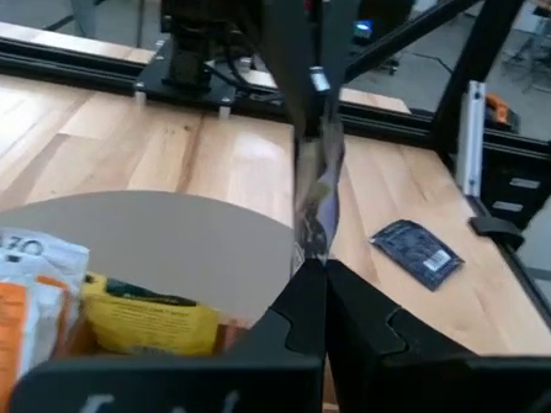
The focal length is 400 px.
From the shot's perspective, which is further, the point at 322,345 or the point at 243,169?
the point at 243,169

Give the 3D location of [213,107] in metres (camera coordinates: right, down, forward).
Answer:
(-0.080, -0.128, 0.523)

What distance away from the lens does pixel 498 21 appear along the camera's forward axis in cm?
46.5

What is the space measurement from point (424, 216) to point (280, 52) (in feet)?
1.187

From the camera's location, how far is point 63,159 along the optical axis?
15.36 inches

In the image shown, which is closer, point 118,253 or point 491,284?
point 118,253

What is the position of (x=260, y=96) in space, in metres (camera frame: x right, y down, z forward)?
(-0.020, -0.149, 0.544)

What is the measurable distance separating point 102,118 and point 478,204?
17.89 inches

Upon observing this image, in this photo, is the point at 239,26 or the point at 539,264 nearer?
the point at 239,26

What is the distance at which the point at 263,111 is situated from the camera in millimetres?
538

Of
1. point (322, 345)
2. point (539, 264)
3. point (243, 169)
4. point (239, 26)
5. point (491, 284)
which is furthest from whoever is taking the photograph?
point (539, 264)

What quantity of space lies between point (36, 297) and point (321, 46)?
0.534ft

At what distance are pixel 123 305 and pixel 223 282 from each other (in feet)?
0.396

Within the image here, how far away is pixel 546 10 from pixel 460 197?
4.564m

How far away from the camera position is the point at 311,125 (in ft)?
0.381

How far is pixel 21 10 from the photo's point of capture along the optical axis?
289.1 centimetres

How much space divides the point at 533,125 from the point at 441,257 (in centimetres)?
301.5

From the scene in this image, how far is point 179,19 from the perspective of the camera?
47.0 centimetres

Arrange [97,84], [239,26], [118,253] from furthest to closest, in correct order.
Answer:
[97,84] > [118,253] > [239,26]

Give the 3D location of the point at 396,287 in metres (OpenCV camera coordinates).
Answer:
(0.103, 0.070, 0.337)

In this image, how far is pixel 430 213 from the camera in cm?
43.8

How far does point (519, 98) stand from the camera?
10.585 ft

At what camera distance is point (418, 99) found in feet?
9.745
